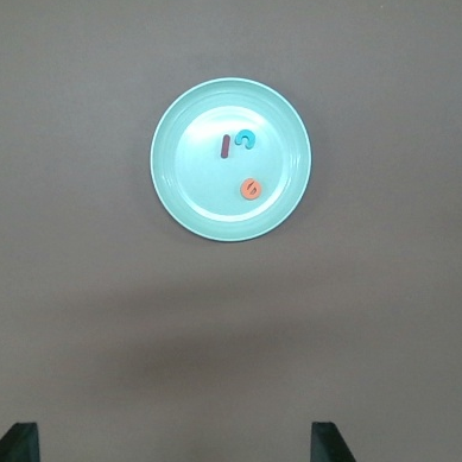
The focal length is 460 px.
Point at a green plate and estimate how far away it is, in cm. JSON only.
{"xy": [197, 182], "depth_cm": 58.5}
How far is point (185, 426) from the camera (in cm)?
65.4
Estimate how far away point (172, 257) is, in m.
0.609
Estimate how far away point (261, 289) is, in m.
0.620
